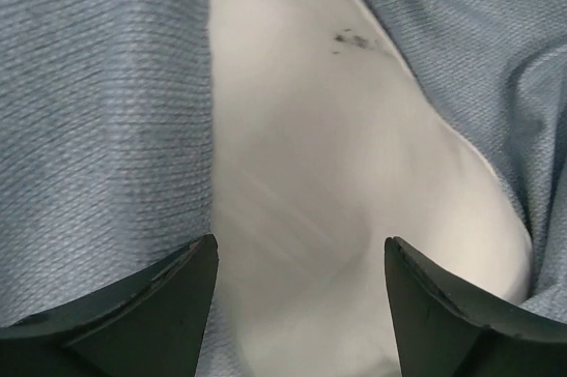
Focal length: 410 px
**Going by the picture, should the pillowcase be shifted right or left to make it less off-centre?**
right

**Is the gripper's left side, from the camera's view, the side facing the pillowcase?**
yes

